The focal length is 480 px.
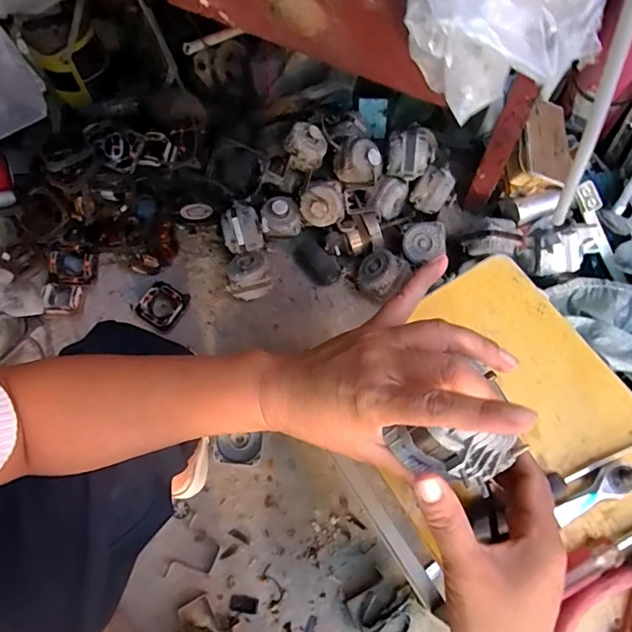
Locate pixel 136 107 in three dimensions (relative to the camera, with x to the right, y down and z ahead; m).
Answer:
(-0.396, -0.461, 1.066)

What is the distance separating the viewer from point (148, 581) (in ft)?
2.48

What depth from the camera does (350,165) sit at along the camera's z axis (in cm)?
90.2

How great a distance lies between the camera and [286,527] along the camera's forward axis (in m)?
0.80

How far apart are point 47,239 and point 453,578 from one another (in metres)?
0.93

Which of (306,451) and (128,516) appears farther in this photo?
(306,451)

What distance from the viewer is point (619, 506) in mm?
408

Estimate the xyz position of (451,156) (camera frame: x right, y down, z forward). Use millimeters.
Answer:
(286, -337, 1018)

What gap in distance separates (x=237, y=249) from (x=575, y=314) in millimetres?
621

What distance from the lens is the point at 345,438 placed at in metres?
0.30

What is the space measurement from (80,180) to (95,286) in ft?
0.66

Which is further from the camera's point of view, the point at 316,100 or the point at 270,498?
the point at 316,100

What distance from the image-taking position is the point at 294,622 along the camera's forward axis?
74.7cm

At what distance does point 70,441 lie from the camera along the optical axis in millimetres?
335

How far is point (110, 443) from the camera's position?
0.34 m

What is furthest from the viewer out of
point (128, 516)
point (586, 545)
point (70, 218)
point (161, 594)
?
point (70, 218)

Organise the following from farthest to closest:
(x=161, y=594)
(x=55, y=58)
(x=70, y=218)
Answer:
(x=55, y=58) > (x=70, y=218) > (x=161, y=594)

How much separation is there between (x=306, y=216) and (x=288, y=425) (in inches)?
27.15

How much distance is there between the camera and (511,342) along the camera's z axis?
463mm

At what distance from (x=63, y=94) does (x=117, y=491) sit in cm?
102.9

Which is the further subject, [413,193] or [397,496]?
[413,193]

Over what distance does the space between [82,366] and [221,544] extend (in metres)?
0.56

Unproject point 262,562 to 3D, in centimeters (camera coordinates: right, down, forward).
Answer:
(-8.6, 40.0, 78.3)
